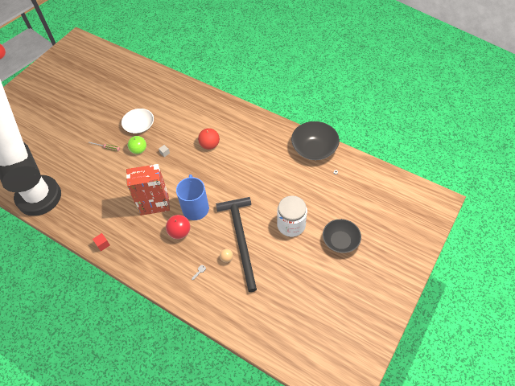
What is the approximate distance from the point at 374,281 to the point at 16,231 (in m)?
1.79

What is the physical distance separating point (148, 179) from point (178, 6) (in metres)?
2.22

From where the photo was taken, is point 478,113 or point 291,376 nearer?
point 291,376

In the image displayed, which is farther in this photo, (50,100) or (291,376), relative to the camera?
(50,100)

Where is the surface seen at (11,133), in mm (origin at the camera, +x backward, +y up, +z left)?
(-1334, 160, 664)

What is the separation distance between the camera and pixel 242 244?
147.2 cm

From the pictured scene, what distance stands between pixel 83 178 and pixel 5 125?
1.260 feet

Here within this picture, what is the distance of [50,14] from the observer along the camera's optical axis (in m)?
3.29

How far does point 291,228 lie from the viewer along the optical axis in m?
1.46

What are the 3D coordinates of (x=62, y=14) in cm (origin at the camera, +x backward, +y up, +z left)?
(-328.0, 118.4, 129.7)

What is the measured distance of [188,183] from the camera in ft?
5.00

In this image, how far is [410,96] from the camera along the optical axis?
109.40 inches

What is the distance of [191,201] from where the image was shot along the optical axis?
1458mm

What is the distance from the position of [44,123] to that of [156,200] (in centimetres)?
60.9

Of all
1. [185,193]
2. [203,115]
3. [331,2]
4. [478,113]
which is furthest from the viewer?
[331,2]

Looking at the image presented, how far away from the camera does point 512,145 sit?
256.8 centimetres

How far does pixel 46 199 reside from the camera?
1572 millimetres
